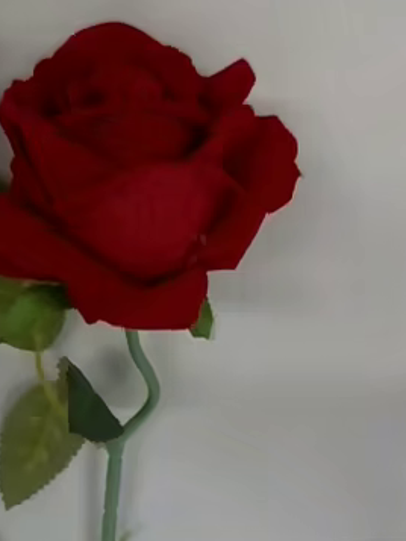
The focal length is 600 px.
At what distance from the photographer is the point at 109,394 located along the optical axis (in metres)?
0.24

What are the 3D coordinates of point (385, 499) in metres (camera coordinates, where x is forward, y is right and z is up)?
(0.277, 0.084, -0.105)

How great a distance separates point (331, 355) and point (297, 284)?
0.119 ft

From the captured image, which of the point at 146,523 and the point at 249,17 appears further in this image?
the point at 146,523

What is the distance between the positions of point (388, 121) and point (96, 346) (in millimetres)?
135

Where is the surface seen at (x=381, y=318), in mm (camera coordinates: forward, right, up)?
(237, 72, -19)

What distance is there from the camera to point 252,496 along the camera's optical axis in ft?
0.88

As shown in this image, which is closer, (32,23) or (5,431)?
(32,23)

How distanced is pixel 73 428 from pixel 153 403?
3.1cm

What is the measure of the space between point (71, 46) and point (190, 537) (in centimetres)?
21.1

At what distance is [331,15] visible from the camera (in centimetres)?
18.8

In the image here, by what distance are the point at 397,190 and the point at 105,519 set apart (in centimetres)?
18.1

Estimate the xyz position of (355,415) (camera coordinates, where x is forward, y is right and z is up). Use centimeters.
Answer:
(25.5, 6.5, -6.2)

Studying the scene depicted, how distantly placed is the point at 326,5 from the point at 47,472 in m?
0.20

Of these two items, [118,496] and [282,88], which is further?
[118,496]

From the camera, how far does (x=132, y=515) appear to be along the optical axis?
0.866 feet

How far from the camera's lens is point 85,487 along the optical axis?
25.5cm

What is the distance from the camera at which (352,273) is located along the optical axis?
0.23 m

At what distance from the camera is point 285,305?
23.0 centimetres

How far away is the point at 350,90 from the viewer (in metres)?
0.20

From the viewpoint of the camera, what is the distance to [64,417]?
23.6 centimetres
